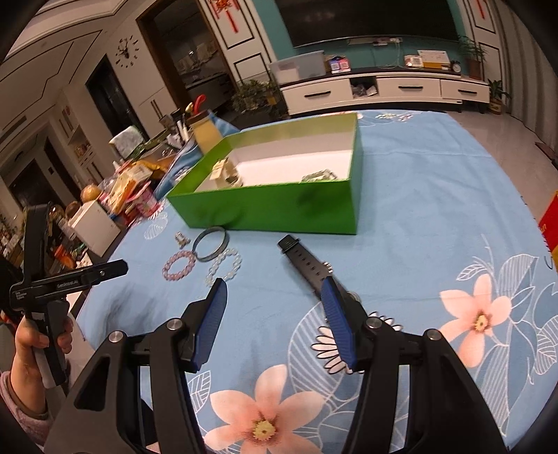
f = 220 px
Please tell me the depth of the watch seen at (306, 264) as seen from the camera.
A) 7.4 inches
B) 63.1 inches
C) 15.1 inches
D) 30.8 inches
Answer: A
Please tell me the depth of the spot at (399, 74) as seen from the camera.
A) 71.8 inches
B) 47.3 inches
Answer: B
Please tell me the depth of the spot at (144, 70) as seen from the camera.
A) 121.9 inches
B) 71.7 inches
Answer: B
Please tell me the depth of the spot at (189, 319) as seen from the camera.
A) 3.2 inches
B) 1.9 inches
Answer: A
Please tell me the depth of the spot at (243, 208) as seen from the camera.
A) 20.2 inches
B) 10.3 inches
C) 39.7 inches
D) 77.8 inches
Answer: B
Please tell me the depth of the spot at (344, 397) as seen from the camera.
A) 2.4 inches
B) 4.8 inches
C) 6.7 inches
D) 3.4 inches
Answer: B
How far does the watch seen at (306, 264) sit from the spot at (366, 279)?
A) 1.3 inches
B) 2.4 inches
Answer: B
